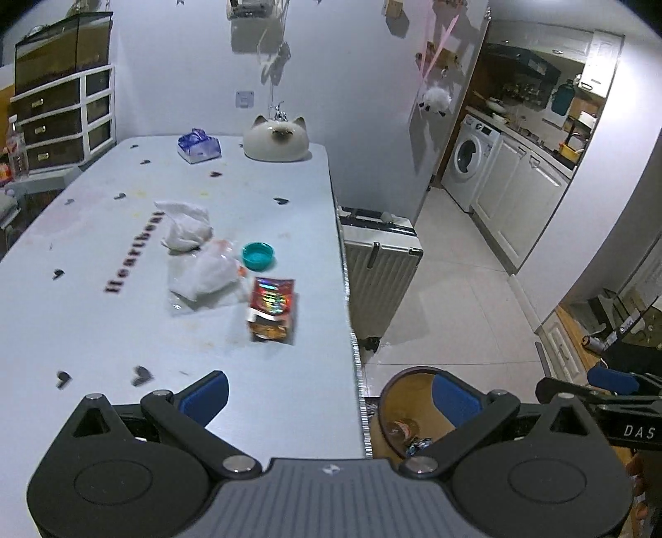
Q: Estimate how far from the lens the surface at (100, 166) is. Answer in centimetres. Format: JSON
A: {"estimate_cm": 62.8}
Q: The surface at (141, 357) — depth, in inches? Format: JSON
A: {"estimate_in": 12.5}
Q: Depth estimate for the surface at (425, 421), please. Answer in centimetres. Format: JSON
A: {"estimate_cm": 77.5}
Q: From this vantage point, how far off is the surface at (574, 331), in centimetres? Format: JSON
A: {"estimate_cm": 132.3}
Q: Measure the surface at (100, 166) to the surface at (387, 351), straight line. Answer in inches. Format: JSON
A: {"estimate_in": 51.3}
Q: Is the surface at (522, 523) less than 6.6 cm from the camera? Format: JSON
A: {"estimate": true}
